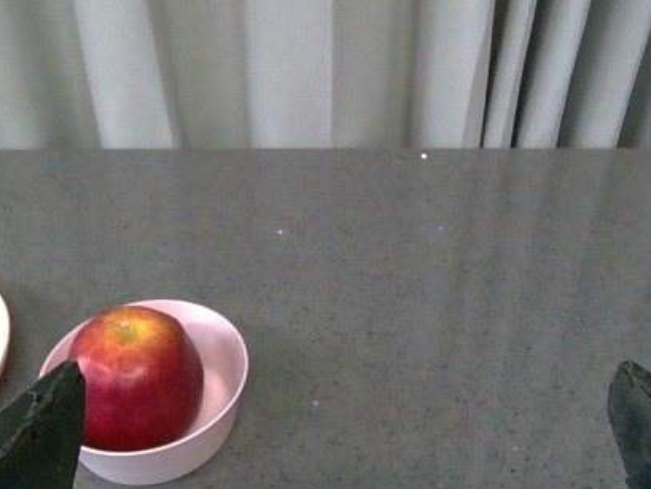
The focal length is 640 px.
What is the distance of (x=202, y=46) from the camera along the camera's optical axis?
26.61 inches

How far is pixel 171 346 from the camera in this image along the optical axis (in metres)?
0.349

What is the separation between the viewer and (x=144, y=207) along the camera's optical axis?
602 mm

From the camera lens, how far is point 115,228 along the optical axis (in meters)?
0.571

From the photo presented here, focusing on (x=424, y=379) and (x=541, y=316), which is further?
(x=541, y=316)

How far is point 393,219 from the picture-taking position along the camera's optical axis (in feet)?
1.948

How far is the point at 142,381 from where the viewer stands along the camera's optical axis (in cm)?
33.0

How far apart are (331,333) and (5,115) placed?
1.585 feet

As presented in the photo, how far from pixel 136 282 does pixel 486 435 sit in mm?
288

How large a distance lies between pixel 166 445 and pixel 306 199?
32.3 centimetres

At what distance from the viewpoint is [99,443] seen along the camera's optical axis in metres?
0.334

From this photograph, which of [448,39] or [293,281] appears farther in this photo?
[448,39]

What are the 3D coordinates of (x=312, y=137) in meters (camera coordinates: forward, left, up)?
(0.712, 0.015, 0.120)

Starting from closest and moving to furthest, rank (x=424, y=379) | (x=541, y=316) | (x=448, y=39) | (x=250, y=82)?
(x=424, y=379), (x=541, y=316), (x=448, y=39), (x=250, y=82)

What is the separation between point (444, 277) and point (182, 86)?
378 millimetres

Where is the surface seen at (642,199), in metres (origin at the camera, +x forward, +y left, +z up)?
(0.634, -0.310, 0.044)

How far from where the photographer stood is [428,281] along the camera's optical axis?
51.5 cm

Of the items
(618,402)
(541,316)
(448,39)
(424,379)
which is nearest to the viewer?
(618,402)

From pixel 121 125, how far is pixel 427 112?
34.1cm

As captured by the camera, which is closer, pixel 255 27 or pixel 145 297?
pixel 145 297

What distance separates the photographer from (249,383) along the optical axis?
41.7 centimetres

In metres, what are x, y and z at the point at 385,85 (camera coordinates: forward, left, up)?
(0.688, -0.065, 0.172)

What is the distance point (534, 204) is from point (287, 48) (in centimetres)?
29.3
